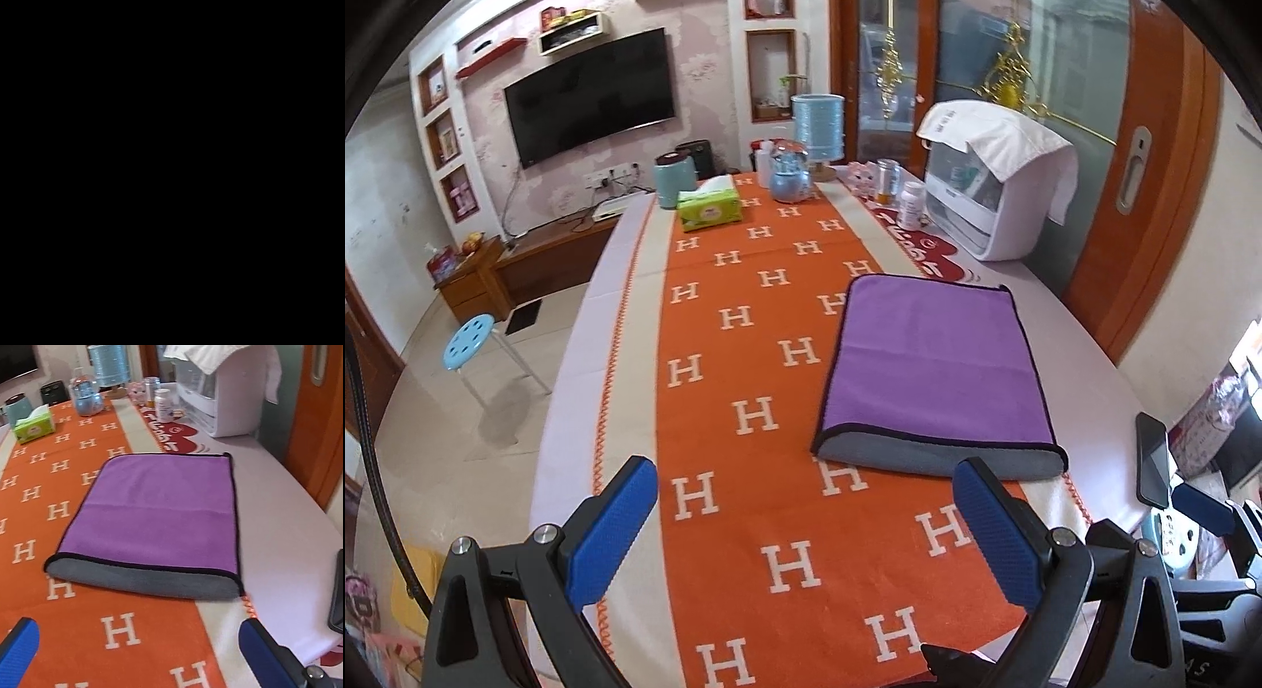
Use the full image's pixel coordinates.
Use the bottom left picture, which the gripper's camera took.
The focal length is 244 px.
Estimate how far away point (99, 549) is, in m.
0.390
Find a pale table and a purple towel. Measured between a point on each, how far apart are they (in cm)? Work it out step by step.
Pale table: at (289, 498), depth ≈ 42.1 cm
Purple towel: at (158, 514), depth ≈ 42.4 cm
Difference across the image ≈ 27.7 cm
Depth difference = 42.4 − 42.1 = 0.3 cm
Distance = √(difference across the image² + depth difference²) = √(27.7² + 0.3²) = 27.7 cm
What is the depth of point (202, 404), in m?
0.518
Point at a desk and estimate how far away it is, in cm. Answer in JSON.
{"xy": [289, 522], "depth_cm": 38.6}
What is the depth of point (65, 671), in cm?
28.3
